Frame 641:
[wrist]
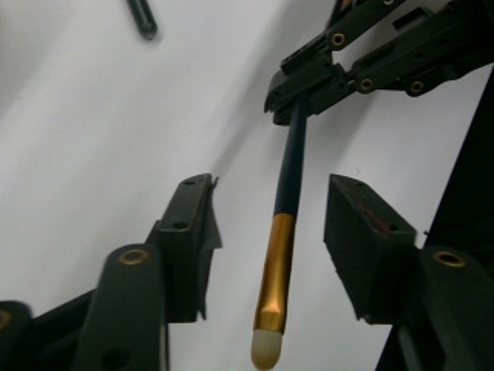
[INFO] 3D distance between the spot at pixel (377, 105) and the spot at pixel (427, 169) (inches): 2.1
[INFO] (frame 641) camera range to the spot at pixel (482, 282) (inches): 2.6
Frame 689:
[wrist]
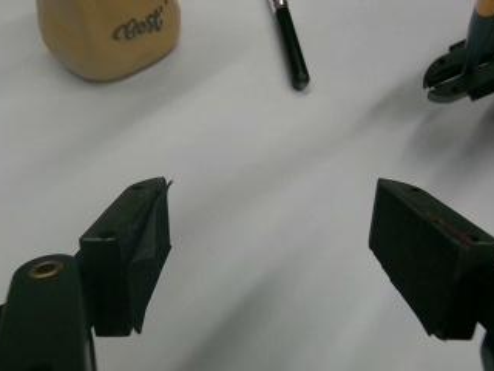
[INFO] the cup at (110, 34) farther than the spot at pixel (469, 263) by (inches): 4.4
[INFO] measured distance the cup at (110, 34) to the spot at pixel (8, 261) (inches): 4.9
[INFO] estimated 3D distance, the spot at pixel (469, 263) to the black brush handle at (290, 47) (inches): 7.6
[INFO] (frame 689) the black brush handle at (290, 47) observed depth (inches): 9.0
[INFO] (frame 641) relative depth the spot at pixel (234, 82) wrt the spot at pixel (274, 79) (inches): 1.4
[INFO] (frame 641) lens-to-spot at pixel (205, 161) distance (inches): 7.8
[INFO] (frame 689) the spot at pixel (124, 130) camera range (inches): 7.4
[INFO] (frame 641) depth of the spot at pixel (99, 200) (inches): 7.3
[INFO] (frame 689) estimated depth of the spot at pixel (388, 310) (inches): 6.1
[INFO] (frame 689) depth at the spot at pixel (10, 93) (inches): 7.6
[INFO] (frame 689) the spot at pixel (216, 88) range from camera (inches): 8.4
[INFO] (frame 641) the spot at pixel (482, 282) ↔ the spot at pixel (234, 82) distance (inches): 6.8
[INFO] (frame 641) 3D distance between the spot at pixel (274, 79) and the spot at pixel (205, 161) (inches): 2.4
